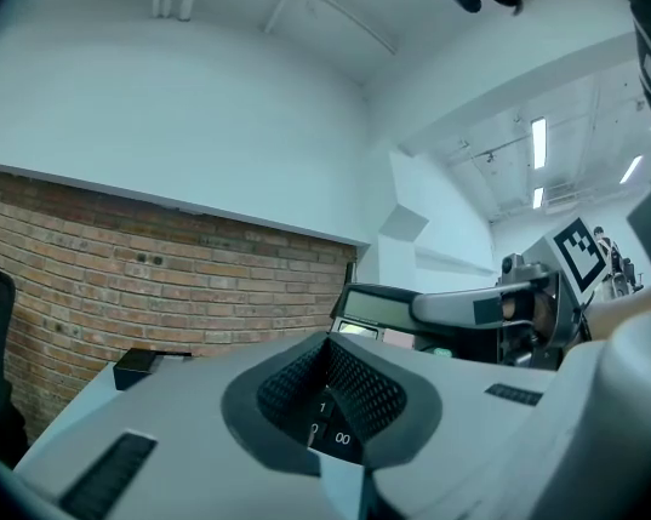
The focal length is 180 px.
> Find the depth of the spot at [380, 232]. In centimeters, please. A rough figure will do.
about 106 cm
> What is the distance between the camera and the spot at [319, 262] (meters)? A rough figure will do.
about 1.03 m
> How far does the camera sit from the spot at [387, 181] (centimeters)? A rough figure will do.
about 102 cm
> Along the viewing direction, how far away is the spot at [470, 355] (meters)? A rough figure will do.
about 0.14 m
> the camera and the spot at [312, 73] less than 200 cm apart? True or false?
true
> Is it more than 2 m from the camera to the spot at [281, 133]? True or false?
false
